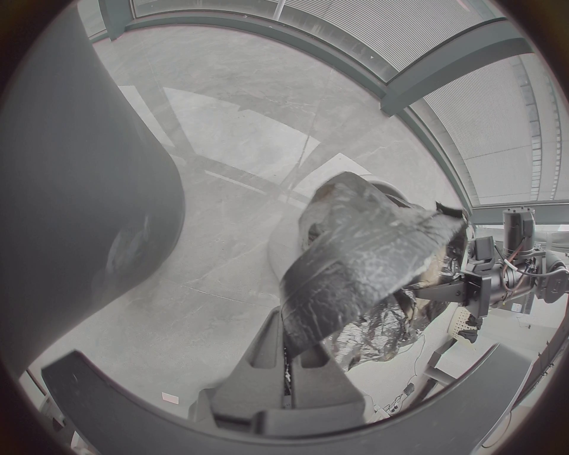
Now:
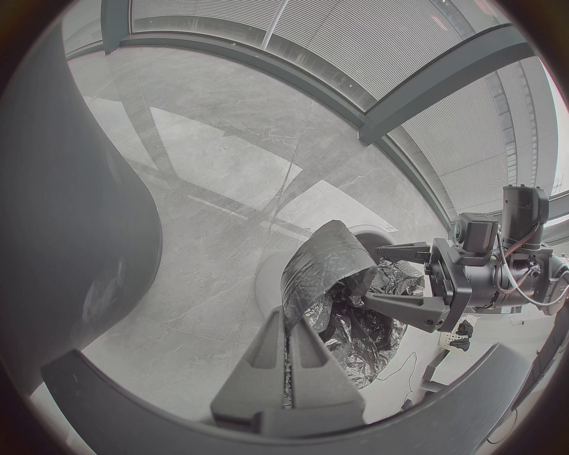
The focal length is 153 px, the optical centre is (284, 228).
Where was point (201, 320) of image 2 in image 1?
[221, 281]
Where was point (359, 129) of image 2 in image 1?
[381, 99]
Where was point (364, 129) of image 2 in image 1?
[386, 99]
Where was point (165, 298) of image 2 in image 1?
[187, 260]
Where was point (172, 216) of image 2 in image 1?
[194, 181]
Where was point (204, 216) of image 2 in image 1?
[225, 180]
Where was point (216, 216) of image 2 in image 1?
[237, 181]
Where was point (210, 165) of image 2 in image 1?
[230, 132]
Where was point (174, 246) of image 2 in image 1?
[197, 209]
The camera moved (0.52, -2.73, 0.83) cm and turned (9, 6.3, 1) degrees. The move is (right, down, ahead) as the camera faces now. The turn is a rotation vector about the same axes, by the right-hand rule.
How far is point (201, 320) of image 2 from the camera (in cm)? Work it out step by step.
In image 1: (221, 281)
Lens distortion: too large to triangulate
Depth by eye ≈ 27.5 cm
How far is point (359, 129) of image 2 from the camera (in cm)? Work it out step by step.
In image 1: (381, 99)
Lens distortion: too large to triangulate
Depth by eye ≈ 63.1 cm
